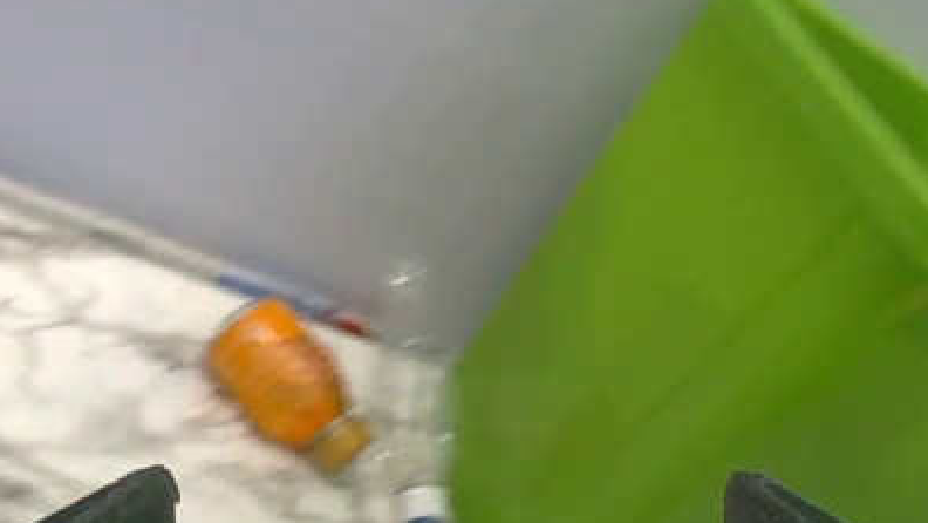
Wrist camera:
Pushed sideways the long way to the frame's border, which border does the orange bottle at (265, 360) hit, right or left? right
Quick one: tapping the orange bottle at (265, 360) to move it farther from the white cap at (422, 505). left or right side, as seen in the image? right
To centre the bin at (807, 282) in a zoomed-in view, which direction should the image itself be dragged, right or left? left
